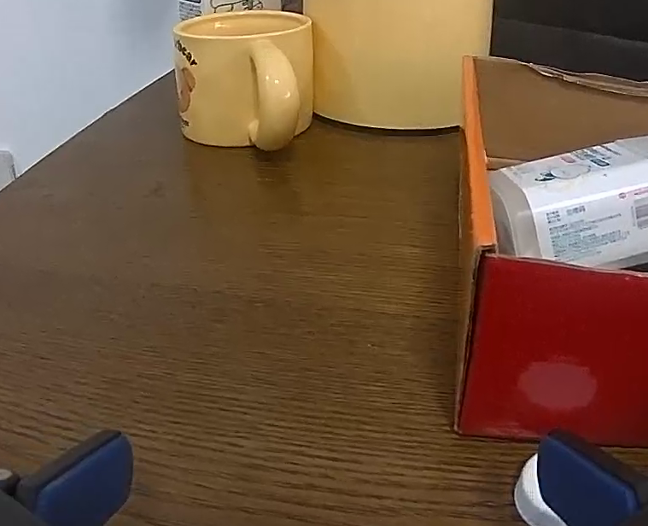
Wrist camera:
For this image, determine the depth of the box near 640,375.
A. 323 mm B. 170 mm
B
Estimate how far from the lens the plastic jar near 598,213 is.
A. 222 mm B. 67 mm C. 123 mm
A
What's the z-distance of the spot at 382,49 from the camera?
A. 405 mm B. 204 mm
A
